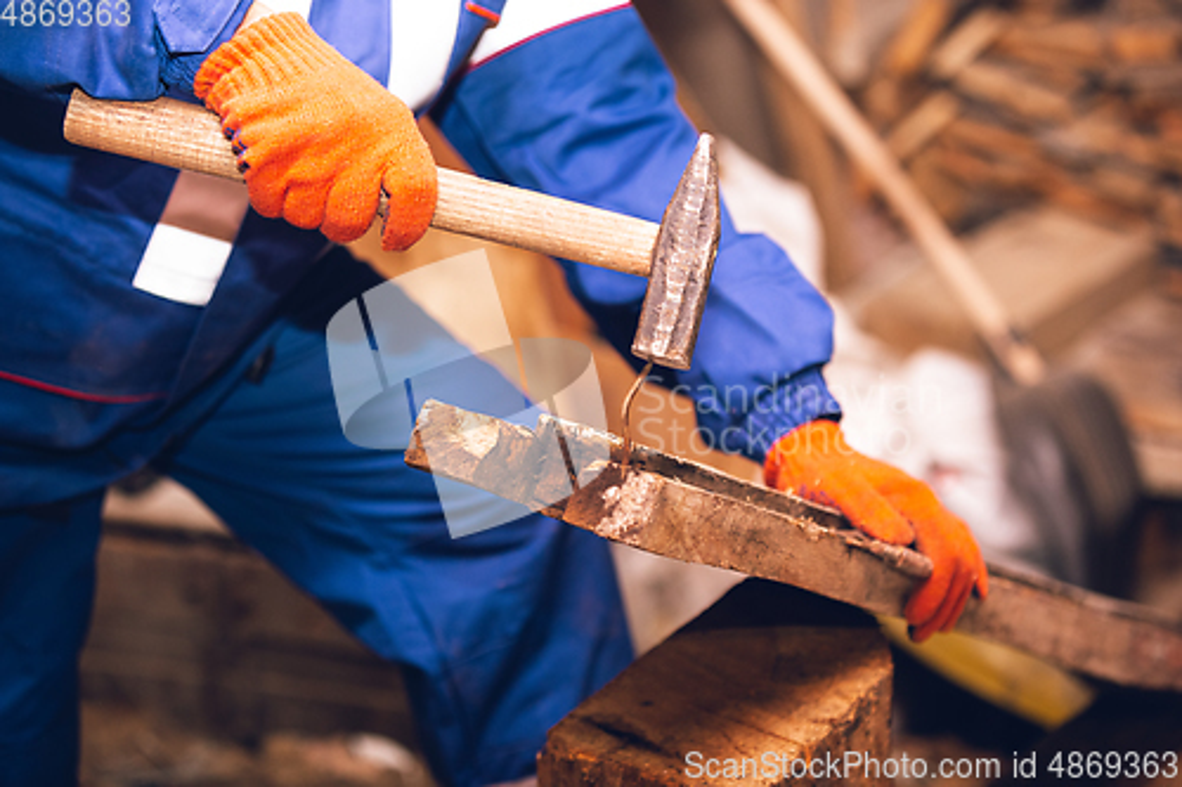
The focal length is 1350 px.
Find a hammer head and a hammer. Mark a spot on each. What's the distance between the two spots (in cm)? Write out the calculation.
Hammer head: at (682, 265), depth ~ 62.8 cm
Hammer: at (483, 213), depth ~ 64.4 cm
Offset across the image ~ 9.8 cm
Depth offset = 64.4 - 62.8 = 1.6 cm
Distance = sqrt(offset across the image**2 + depth offset**2) = sqrt(9.8**2 + 1.6**2) = 9.9 cm
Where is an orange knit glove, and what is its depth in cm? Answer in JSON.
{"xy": [317, 133], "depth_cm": 62.3}
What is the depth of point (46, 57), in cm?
62.1
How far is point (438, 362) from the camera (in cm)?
79.8
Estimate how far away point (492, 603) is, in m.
0.81
